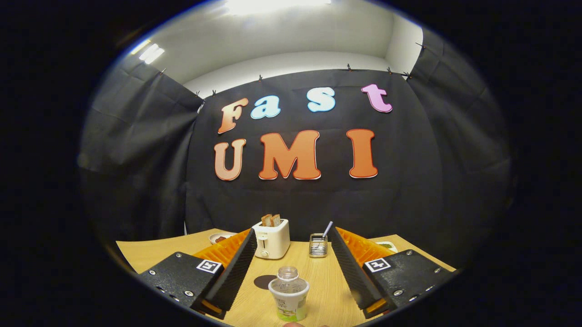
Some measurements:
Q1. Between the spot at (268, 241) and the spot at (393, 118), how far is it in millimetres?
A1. around 963 mm

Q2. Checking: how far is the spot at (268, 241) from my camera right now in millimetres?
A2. around 473 mm

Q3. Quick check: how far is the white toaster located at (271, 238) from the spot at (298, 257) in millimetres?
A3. around 133 mm

